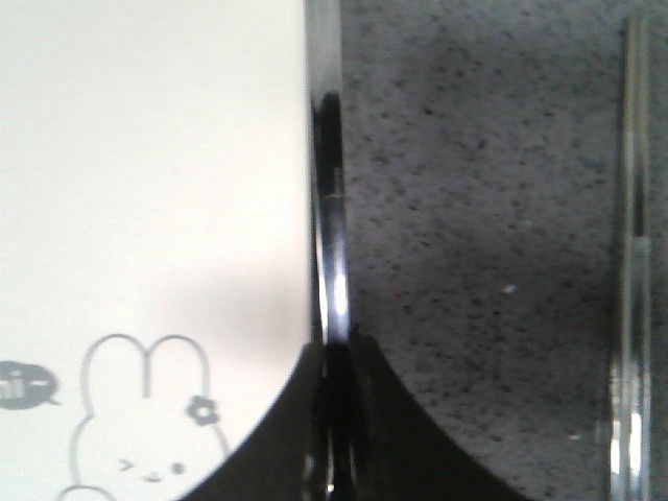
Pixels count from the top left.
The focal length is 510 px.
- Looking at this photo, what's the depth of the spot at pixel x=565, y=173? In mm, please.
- 181 mm
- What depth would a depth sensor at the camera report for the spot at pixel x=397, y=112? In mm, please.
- 185 mm
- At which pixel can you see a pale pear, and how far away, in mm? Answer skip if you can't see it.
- skip
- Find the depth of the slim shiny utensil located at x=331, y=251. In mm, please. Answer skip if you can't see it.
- 136 mm
